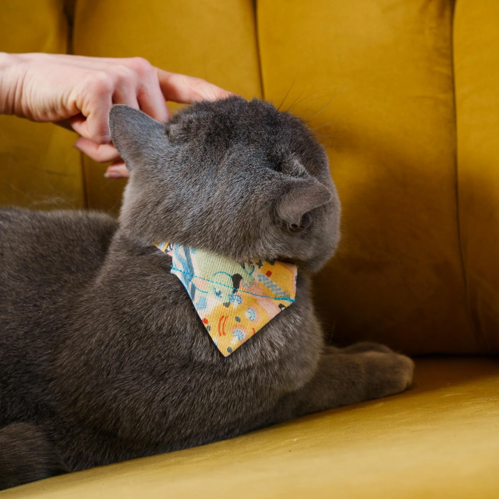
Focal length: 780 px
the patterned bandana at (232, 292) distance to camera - 0.399 metres
